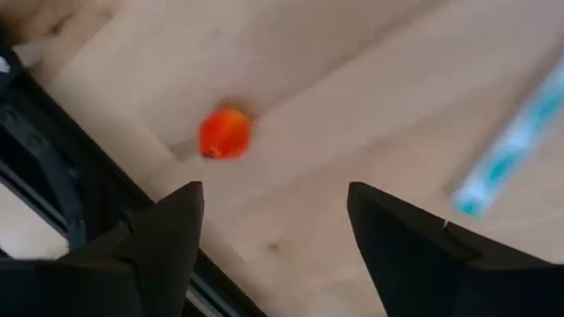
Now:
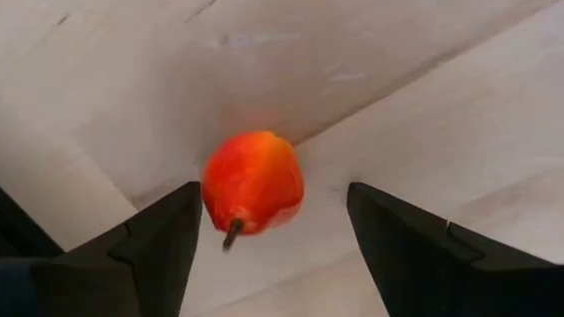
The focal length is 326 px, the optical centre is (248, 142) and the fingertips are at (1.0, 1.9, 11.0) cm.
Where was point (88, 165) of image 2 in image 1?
[144, 129]
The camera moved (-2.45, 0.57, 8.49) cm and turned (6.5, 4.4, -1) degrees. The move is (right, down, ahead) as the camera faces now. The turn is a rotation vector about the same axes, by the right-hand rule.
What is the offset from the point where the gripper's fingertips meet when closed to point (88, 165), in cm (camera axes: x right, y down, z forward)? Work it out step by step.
Same point in image 1: (144, 129)
Lens distortion: small
With the camera's turn undone = (144, 129) rotated by (-6.5, -4.4, 1) degrees = (115, 164)
Disparity in x = 115 - 88 = 27 px
Pixels from centre = 115 - 248 = -133 px
Depth = (focal length × move right - pixels from centre × move ahead) / disparity = (326 × (-2.45) - (-133) × 8.49) / 27 = (-798.7 - (-1129.17)) / 27 = 330.47 / 27 = 12.2 cm
Right of the camera = (x - centre x) × depth / focal length = (88 - 248) × 12.2 / 326 = -6.0 cm
Down from the camera = (y - centre y) × depth / focal length = (165 - 142) × 12.2 / 326 = 0.9 cm
From the fingertips = (right, down, depth) - fingertips = (-6.0, 0.9, 12.2) - (1.0, 1.9, 11.0) = (-7.0, -1.0, 1.2) cm
Between the fingers? no
